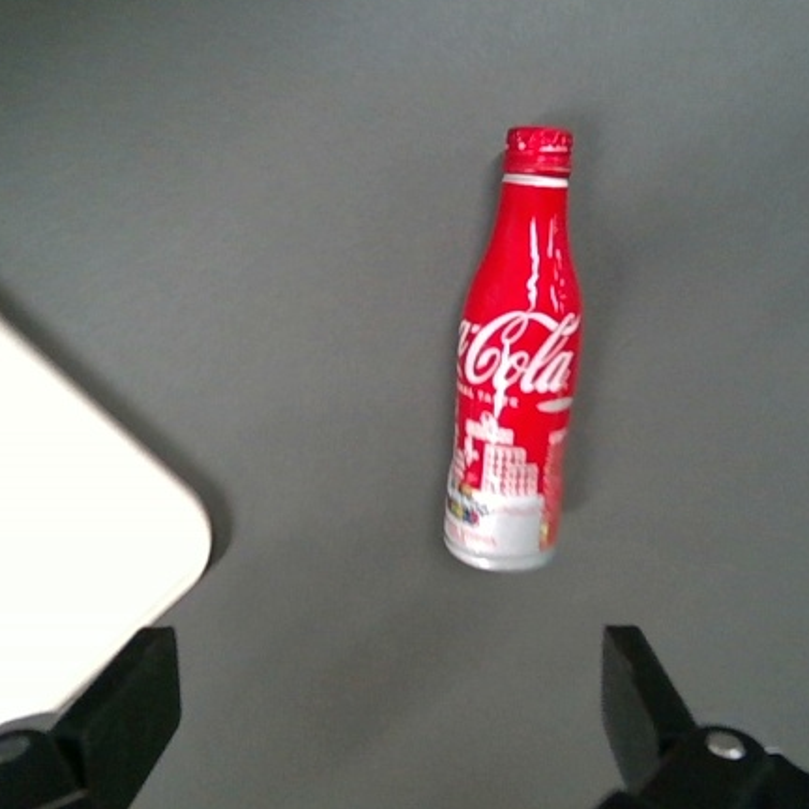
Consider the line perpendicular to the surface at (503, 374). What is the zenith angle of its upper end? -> 18°.
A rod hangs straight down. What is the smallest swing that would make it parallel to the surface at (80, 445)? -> 90°.
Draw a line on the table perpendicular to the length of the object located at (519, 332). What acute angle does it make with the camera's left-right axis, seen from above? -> 1°.
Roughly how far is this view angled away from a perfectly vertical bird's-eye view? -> 16°.
